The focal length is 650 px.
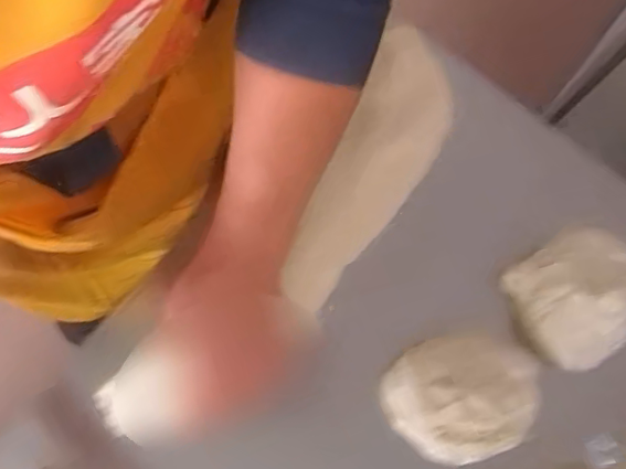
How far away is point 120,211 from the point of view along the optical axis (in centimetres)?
53.4

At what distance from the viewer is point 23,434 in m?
0.627

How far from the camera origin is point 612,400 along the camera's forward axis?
50.9 cm

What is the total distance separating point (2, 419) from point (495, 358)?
46.4cm

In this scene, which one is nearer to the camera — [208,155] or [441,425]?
[441,425]

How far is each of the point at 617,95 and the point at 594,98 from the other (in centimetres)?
3.6

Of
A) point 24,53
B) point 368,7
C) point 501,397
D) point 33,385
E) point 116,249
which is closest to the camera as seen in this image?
point 24,53

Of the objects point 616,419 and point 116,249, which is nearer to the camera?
point 616,419

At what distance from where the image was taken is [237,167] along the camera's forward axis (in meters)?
0.407

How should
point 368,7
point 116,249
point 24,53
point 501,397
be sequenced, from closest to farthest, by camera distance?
point 24,53
point 368,7
point 501,397
point 116,249

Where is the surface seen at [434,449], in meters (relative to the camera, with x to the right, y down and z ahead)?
(0.089, 0.160, 0.494)

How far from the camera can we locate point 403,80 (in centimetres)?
52.0

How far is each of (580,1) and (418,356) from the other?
1.848m

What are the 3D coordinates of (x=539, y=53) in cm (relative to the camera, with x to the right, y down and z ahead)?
(70.6, -57.0, 210.3)

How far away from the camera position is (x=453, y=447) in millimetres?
486

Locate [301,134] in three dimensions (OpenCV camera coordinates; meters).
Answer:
(-0.007, -0.062, 0.403)

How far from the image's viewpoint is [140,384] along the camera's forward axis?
46.5 centimetres

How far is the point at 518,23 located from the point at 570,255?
1838mm

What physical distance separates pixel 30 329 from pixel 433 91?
1.600 ft

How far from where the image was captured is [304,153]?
0.408 meters

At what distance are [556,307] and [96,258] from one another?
1.312 feet

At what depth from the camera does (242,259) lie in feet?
1.396

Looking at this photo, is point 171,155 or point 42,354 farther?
point 42,354
